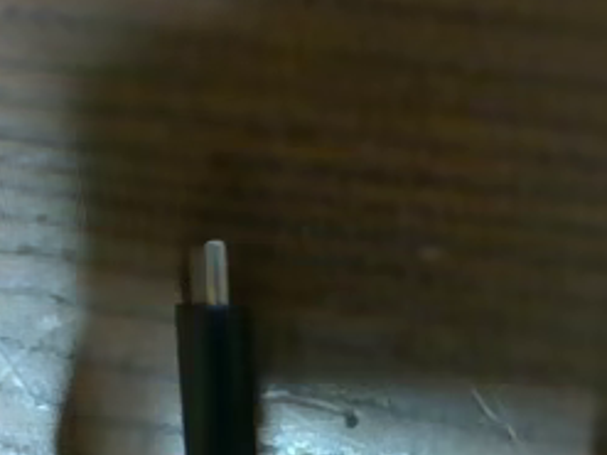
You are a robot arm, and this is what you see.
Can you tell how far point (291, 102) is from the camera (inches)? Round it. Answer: 3 in
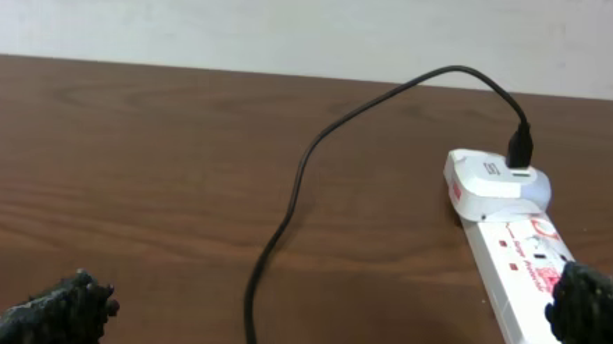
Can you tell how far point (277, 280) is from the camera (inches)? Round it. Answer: 13 in
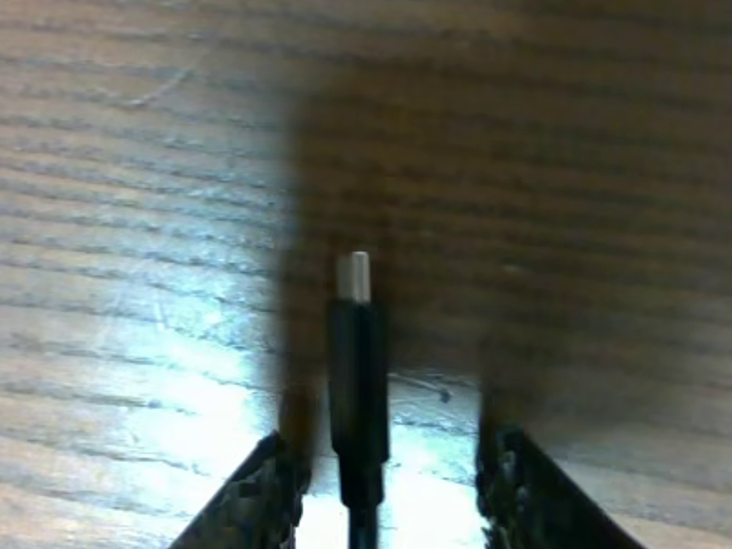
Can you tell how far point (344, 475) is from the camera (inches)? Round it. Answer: 4 in
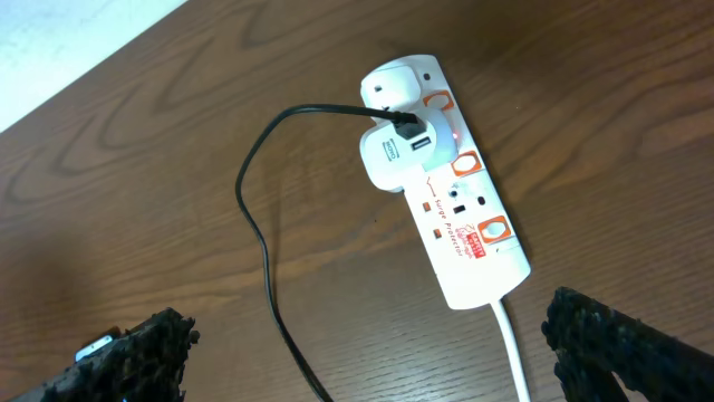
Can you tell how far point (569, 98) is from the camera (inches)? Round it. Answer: 11 in
